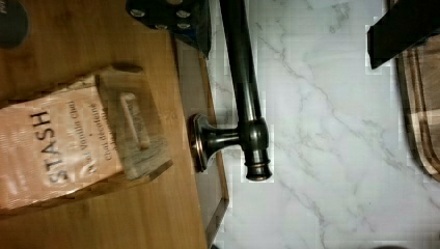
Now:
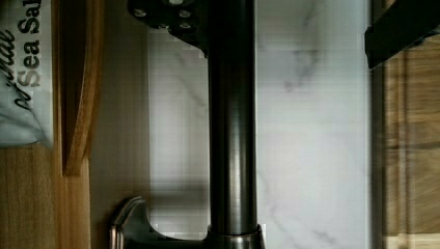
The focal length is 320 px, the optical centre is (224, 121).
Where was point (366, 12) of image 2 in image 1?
out of view
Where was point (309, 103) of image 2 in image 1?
[348, 38]
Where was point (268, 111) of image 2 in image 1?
[321, 49]
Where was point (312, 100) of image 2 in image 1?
[350, 36]
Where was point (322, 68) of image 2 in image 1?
[354, 14]
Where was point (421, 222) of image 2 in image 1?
[434, 102]
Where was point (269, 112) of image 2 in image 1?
[322, 49]
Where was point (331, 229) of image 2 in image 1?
[373, 117]
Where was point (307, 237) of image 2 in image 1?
[357, 124]
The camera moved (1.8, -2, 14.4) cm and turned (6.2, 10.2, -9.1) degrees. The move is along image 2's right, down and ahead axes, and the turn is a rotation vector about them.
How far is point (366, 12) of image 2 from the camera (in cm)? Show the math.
Same point in image 1: out of view, so can't triangulate
Estimated depth ≈ 22.0 cm
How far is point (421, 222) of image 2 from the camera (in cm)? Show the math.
Same point in image 1: (434, 102)
Lens distortion: small
Without the rotation = (434, 102) rotated by (-6.2, -10.2, 9.1) degrees = (359, 163)
Shift in x = 359 - 421 = -62 px
Pixels from centre = 359 - 224 = 135 px
Depth = (focal length · move right - pixels from centre · move ahead) / shift = (320 · 1.8 - 135 · 14.4) / (-62) = (576 - 1944) / (-62) = -1368 / (-62) = 22.1 cm
